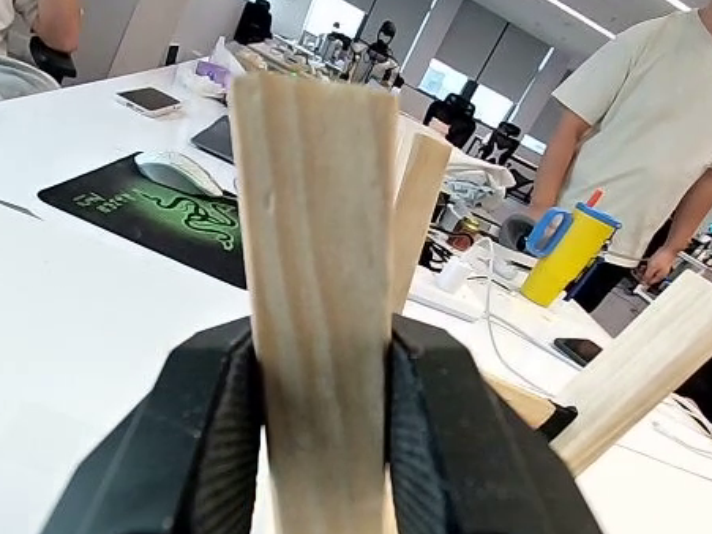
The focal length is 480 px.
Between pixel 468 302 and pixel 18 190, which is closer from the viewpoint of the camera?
pixel 18 190

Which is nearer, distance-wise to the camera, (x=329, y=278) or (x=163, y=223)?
(x=329, y=278)

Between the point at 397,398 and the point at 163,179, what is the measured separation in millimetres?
655

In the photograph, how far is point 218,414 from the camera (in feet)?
0.206

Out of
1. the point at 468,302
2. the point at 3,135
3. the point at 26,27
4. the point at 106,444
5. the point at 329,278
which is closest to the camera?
the point at 106,444

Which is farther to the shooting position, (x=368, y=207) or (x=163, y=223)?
(x=163, y=223)

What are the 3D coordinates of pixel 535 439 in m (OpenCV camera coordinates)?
(0.023, 0.022, 0.062)

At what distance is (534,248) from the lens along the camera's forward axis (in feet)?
3.263

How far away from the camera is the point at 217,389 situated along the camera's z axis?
0.066m

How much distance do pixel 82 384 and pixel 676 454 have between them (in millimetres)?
732

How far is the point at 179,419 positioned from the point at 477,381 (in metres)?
0.042

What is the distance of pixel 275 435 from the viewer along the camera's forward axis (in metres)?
0.083

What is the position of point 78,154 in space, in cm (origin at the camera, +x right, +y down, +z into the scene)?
(-36.5, -14.8, 60.9)

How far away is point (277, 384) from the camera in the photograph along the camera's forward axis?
0.081 meters

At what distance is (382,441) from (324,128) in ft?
0.179

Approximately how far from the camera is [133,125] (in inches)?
31.78

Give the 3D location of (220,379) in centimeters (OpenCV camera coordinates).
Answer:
(-2.0, 1.7, 6.8)

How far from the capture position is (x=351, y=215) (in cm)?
7.7

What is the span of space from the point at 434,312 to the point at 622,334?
0.426 meters

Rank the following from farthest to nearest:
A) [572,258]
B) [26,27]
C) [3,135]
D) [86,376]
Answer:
[26,27], [572,258], [3,135], [86,376]

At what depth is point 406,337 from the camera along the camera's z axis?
0.081 m

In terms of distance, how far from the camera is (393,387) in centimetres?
8.2
